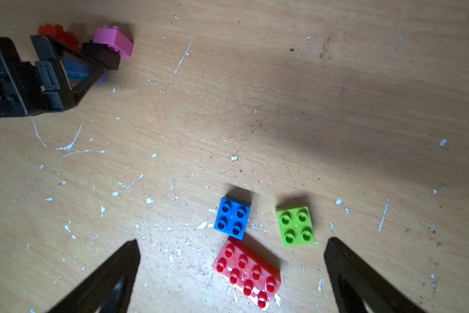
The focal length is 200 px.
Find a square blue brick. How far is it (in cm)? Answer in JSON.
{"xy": [232, 217], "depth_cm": 20.6}
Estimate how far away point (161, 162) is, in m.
0.247
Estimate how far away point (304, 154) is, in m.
0.216
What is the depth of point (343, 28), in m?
0.223
